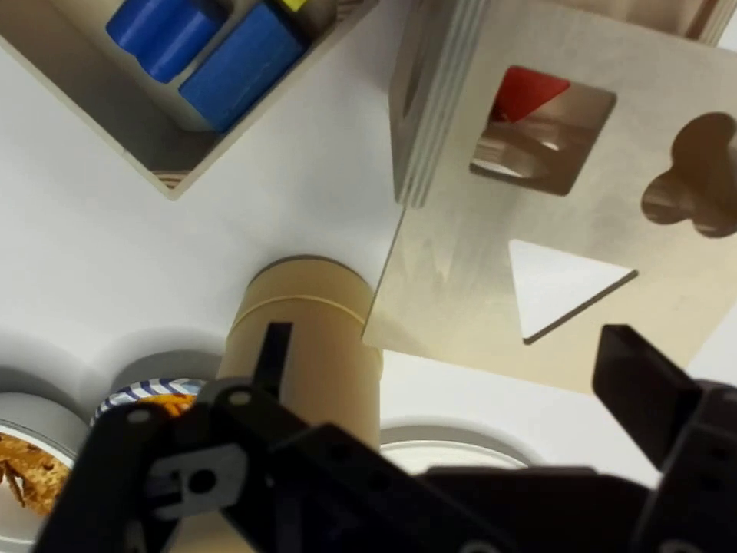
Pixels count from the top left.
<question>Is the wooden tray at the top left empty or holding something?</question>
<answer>The wooden tray is holding blocks.</answer>
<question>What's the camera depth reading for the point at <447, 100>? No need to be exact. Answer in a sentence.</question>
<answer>The point at <447, 100> sits about 17cm away.</answer>
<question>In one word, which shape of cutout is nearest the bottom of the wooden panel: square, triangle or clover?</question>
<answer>Triangle</answer>
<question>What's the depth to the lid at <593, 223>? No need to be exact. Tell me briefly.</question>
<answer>Roughly 20cm.</answer>
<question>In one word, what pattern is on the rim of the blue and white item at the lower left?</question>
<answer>Striped</answer>
